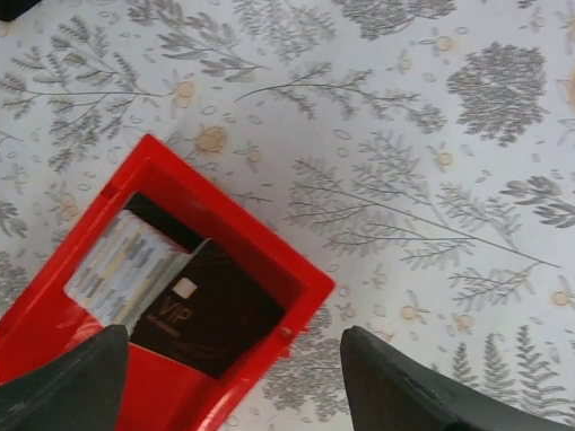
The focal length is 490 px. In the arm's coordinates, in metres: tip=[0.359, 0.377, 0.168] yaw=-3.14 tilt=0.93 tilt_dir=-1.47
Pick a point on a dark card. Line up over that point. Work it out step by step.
Dark card: at (212, 313)
Spot straight below the gripper: (263, 320)
Error right in the picture ≈ -0.026 m
Error up in the picture ≈ 0.005 m
Picture right, in the arm's axes = (cos(yaw), sin(yaw)) = (cos(-3.14), sin(-3.14)) = (-1.000, -0.002)
Picture up, in the arm's axes = (-sin(yaw), cos(yaw)) = (0.002, -1.000)
Move = error right × picture right + error up × picture up = -0.026 × (-1.000, -0.002) + 0.005 × (0.002, -1.000) = (0.026, -0.005) m
Goal = tip + move = (0.359, 0.377) + (0.026, -0.005) = (0.385, 0.372) m
Length of the move = √(0.026² + (-0.005)²) = 0.026 m
Already lined up (within 0.02 m)? 0.026 ≥ 0.02, so no
